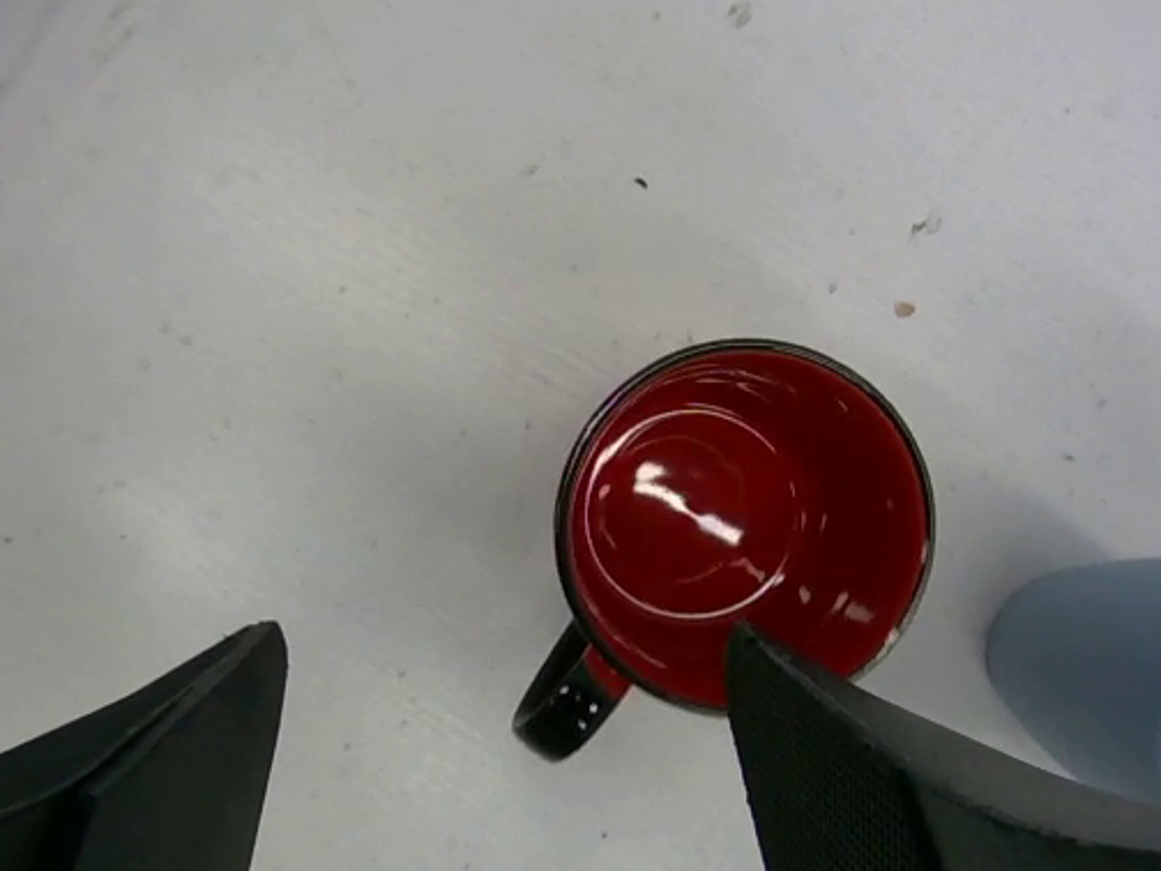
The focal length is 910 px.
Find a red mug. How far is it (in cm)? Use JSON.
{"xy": [747, 487], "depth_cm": 28.5}
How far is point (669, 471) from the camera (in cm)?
28.7
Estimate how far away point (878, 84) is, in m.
0.285
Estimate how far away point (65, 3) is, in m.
0.295
